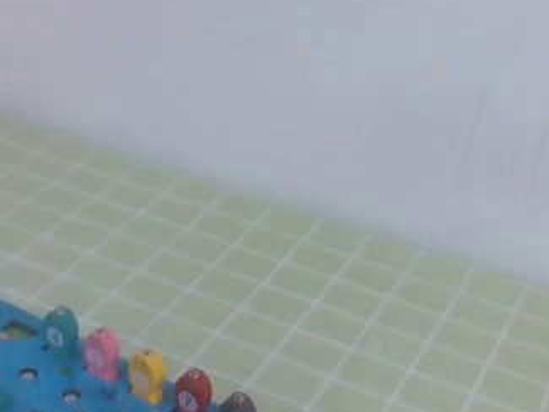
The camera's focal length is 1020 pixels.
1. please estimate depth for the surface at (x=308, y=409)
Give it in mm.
703 mm.
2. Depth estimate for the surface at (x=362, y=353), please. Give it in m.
0.762 m.
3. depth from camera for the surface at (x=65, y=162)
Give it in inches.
38.7 in.
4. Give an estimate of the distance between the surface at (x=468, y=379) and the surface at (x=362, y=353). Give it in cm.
8.0 cm.
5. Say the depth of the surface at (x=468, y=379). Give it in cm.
74.6 cm.
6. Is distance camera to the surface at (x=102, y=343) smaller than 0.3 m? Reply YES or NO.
NO.
